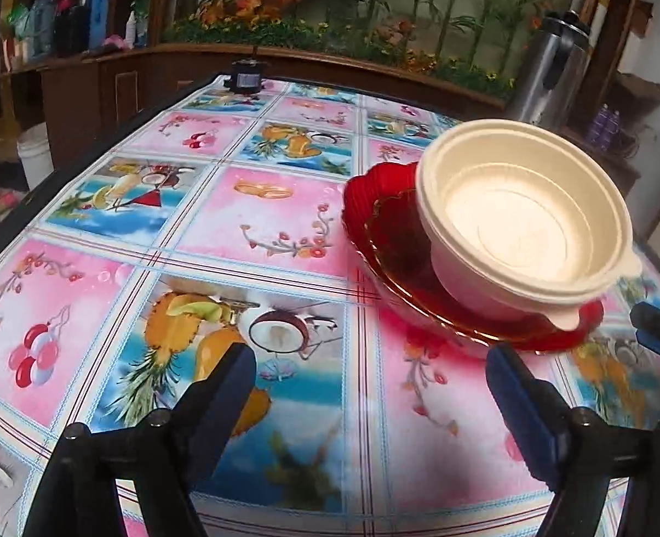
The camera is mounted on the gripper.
Along the camera's viewing axis, the point at <622, 440> is 0.050 metres out.
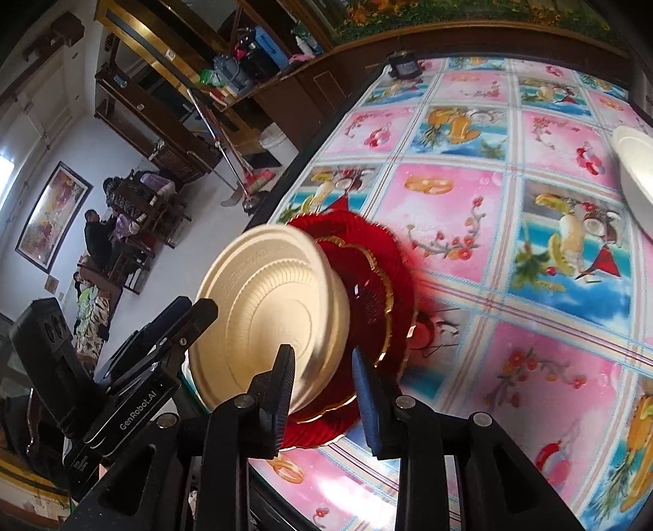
Along the camera's viewing axis, the point at <481, 91> is 0.288 metres out.
